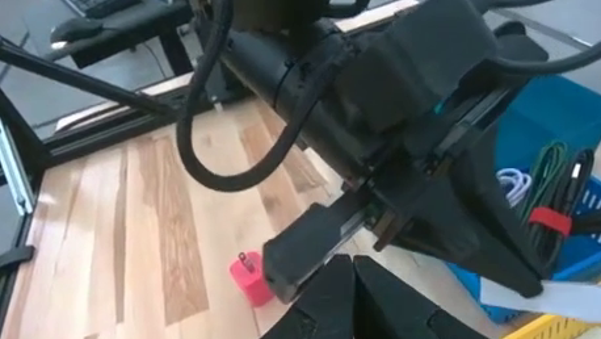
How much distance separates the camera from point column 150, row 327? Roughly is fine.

Maybe 0.43 m.

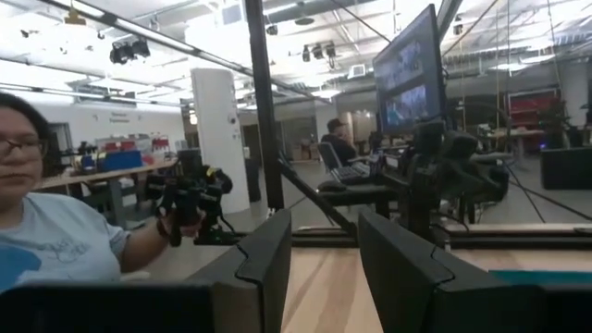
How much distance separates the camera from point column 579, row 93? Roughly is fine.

Maybe 4.36 m.

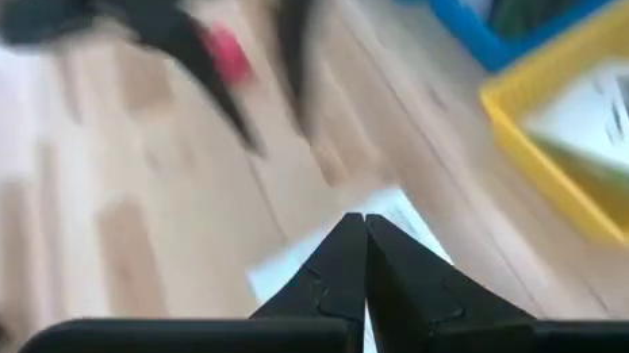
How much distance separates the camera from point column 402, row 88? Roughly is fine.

Maybe 0.34 m.

